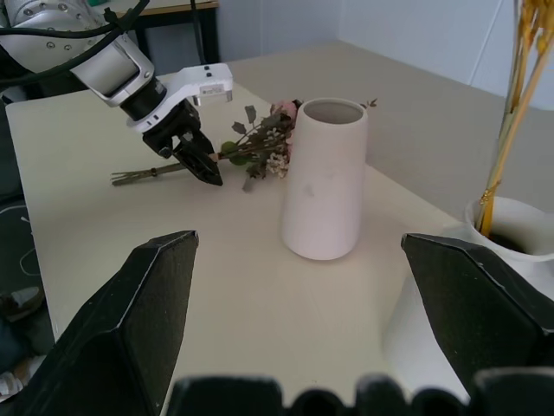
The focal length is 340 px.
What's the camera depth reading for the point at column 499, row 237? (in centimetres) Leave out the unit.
20
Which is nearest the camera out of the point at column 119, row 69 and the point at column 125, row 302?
point at column 125, row 302
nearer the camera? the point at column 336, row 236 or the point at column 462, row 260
point at column 462, row 260
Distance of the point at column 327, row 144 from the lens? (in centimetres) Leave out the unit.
26
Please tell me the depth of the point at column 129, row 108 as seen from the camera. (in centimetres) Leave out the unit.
34
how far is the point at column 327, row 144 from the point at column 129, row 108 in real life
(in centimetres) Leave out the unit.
21
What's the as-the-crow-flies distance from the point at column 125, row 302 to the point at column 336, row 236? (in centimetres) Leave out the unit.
27
